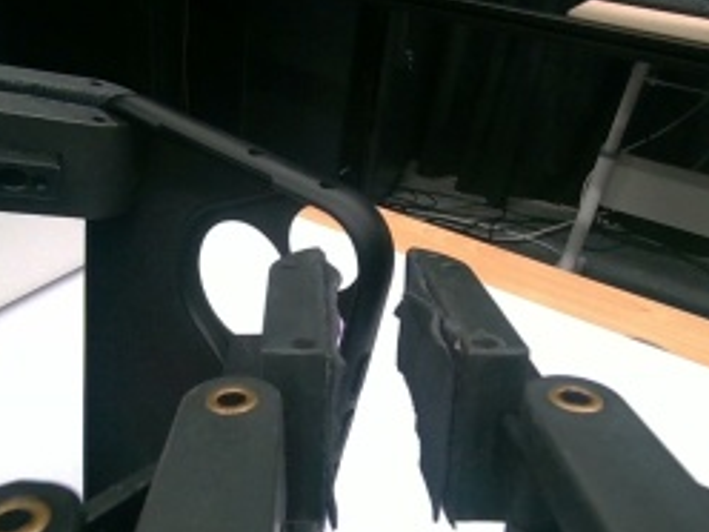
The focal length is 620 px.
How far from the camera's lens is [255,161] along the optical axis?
12.6 centimetres

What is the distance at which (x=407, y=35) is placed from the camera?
4.871 feet

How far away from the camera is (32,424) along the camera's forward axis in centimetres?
28.3

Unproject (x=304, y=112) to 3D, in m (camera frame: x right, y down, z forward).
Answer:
(-0.134, -0.403, 1.631)

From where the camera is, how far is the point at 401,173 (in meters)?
2.083

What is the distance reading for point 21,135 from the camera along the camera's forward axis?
118mm

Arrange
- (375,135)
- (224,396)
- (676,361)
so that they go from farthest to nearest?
(375,135), (676,361), (224,396)

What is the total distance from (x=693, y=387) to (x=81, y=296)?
369mm

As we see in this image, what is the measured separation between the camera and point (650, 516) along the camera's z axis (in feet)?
0.165

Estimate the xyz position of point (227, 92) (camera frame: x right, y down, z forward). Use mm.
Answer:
(-322, -437, 1547)

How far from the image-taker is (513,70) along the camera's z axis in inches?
78.61

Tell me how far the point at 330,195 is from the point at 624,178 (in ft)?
5.537

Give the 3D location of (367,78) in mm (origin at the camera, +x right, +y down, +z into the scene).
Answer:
(30, -464, 1541)

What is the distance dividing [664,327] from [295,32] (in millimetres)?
1284

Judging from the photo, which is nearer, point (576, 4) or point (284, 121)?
point (284, 121)

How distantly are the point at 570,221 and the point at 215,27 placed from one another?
3.992 feet

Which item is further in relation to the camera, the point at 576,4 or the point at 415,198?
the point at 415,198

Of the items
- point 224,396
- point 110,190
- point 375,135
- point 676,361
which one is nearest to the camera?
point 224,396

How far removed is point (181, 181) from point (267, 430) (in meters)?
0.082

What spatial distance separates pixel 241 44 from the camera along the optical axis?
4.939ft

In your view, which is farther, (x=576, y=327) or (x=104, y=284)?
(x=576, y=327)

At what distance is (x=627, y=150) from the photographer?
1.788 metres

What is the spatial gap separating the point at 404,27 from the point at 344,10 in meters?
0.147
